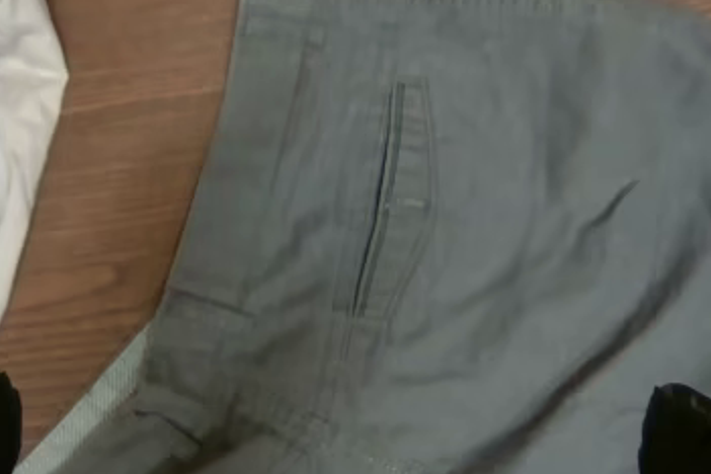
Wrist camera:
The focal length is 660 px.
The estimated depth of the slit back pocket at pixel (406, 177) from the camera is 37.1 centimetres.
A ruler laid along the slit back pocket at pixel (406, 177) would read about 13.7 centimetres.
The slit back pocket at pixel (406, 177) measures 3.4 centimetres across.
